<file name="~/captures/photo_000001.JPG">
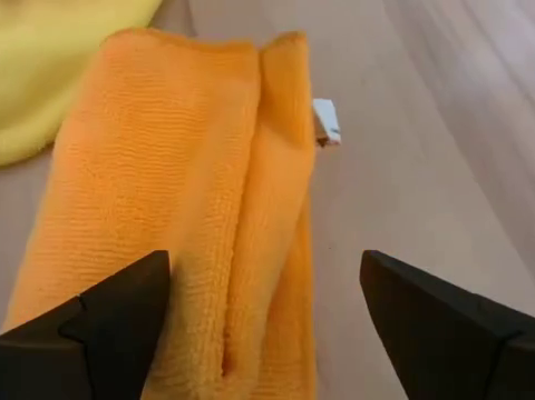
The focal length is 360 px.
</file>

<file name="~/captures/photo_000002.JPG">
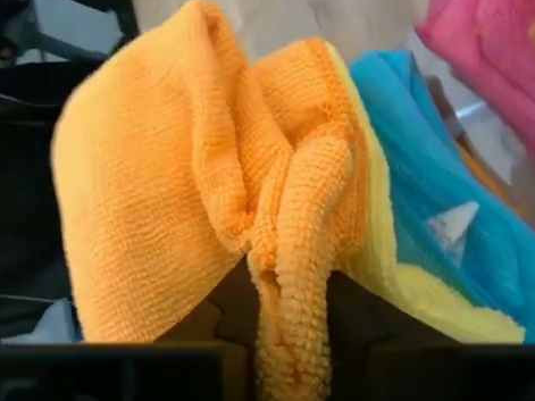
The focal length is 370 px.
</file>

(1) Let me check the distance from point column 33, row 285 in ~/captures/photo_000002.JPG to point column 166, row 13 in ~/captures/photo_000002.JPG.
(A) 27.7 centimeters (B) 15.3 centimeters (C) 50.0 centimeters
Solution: C
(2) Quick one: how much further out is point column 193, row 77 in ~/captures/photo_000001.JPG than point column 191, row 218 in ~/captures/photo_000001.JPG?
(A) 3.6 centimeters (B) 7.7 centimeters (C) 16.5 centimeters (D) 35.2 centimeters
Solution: A
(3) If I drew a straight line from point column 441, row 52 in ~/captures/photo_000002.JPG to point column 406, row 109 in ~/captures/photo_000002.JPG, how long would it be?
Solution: 2.7 centimeters
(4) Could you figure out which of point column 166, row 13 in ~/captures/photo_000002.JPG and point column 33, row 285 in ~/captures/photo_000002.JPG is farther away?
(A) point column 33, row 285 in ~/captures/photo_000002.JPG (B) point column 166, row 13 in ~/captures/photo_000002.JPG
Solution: A
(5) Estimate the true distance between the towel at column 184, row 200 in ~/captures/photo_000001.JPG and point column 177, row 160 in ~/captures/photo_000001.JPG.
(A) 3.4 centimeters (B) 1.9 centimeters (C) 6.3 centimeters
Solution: B
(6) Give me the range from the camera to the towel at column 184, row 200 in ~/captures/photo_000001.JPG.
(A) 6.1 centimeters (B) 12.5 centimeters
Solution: B
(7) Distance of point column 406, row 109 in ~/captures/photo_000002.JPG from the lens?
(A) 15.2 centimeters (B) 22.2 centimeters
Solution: A
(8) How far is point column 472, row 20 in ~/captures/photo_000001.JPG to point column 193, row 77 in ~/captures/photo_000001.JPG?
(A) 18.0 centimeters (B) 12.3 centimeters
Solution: A
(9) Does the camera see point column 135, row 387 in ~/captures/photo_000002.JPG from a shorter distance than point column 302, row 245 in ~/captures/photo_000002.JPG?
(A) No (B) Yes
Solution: B
